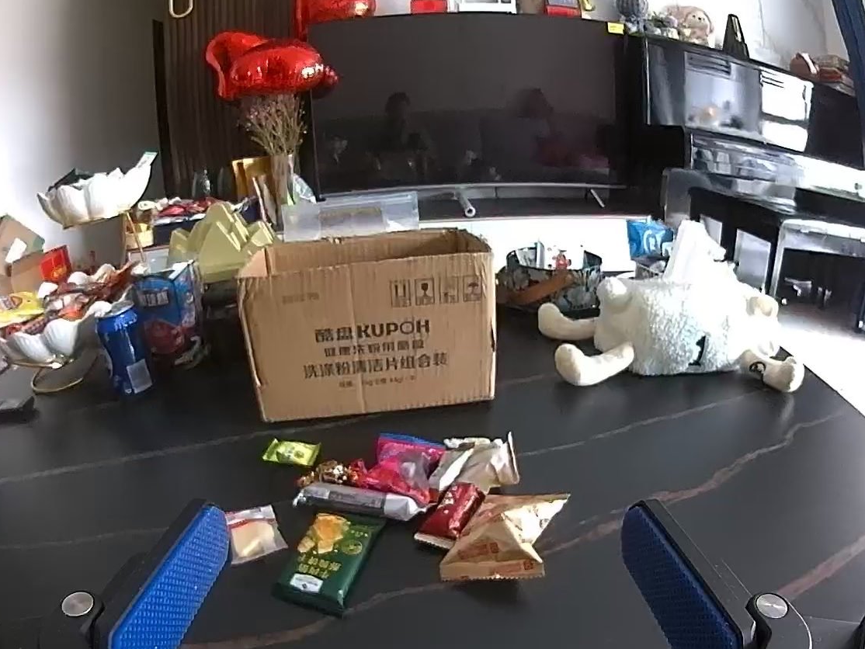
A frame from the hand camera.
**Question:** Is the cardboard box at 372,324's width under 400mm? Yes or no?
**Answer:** Yes.

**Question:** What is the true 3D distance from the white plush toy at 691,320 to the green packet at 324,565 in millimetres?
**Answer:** 435

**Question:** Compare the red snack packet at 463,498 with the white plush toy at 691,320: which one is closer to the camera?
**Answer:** red snack packet

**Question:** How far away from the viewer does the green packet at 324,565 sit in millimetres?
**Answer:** 287

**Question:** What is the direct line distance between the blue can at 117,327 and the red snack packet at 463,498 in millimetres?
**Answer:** 422

